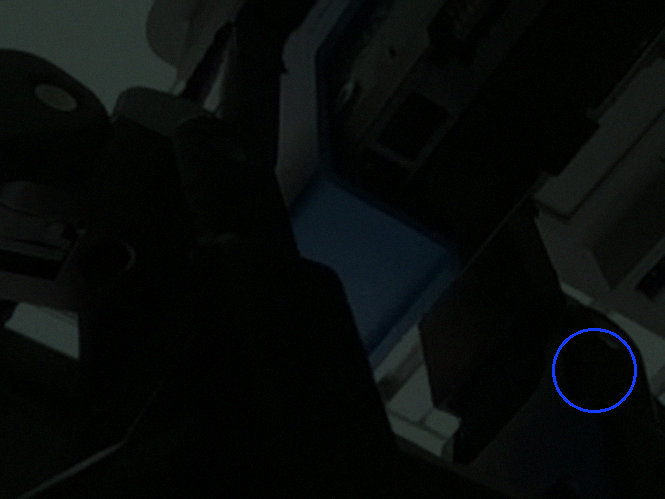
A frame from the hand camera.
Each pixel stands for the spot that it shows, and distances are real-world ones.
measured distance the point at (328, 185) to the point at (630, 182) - 19.4 cm.
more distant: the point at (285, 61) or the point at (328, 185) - The point at (285, 61).
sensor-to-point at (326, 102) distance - 13.3 cm.
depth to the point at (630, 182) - 29.3 cm.
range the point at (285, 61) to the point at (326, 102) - 2.2 cm.
